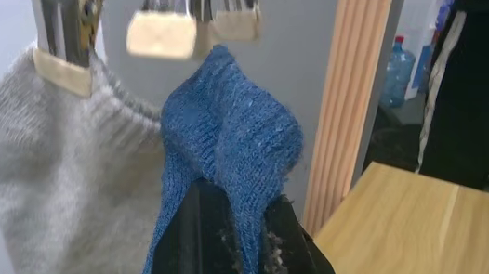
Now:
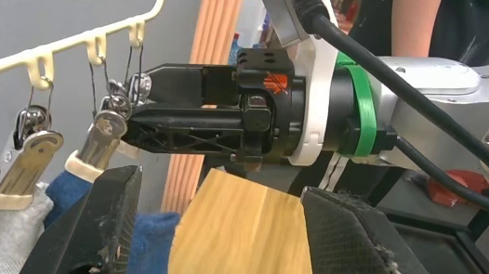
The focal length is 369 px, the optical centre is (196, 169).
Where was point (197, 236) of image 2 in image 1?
[353, 241]
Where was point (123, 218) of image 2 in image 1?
on the gripper
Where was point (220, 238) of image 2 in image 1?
[387, 245]
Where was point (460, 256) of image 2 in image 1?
out of view
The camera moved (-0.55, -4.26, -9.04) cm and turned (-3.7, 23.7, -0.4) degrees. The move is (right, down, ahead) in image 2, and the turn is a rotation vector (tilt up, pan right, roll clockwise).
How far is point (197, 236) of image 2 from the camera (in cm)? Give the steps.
In image 1: (353, 241)
Lens distortion: small
Without the rotation = (353, 241) rotated by (3.7, -23.7, 0.4) degrees = (191, 212)
Disparity in y = 212 - 236 = -24 px
Pixels from centre = 212 - 169 = 43 px
Depth = (focal length * move down - pixels from centre * move ahead) / disparity = (369 * (-4.26) - 43 * (-9.04)) / (-24) = (-1571.94 - (-388.72)) / (-24) = -1183.22 / (-24) = 49.3 cm
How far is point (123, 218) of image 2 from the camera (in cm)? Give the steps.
In image 1: it moves with the camera, so can't triangulate
Depth by eye ~ 7.6 cm
